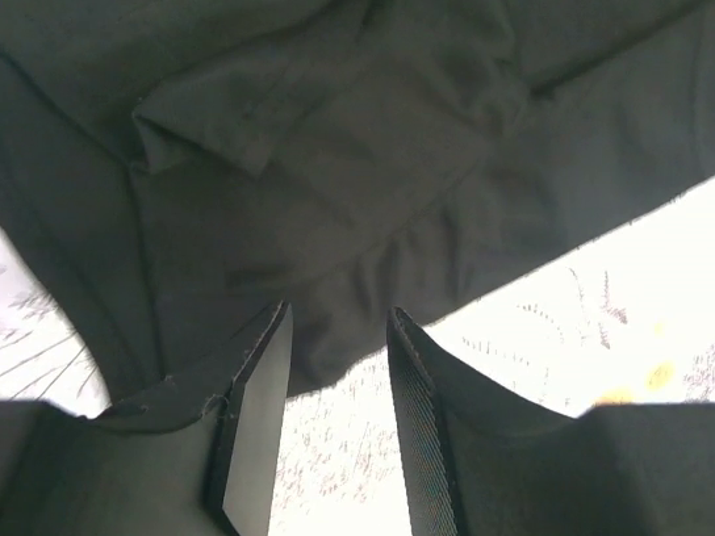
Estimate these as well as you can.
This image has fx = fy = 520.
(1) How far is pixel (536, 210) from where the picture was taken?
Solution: ~0.265m
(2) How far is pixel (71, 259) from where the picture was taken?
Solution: ~0.192m
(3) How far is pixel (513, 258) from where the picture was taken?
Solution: ~0.270m
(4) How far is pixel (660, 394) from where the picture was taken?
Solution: ~0.362m
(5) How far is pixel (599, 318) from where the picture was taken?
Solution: ~0.311m
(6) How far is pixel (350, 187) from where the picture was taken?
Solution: ~0.223m
